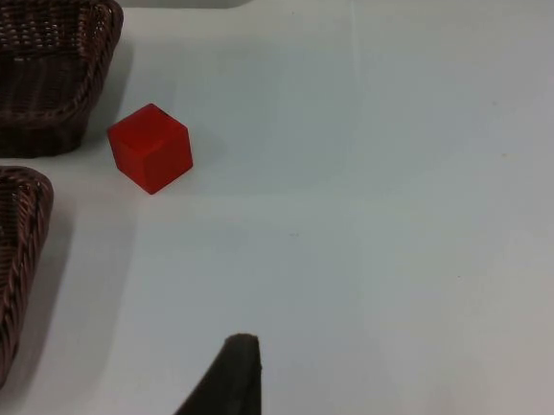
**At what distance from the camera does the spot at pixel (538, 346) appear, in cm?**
41.8 cm

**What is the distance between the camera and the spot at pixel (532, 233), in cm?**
48.6 cm

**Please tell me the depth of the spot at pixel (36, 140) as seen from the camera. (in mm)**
519 mm

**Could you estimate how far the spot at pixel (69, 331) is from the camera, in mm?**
430 mm

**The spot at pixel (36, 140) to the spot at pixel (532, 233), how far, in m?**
0.430 m

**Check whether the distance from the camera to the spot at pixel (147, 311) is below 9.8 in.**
no

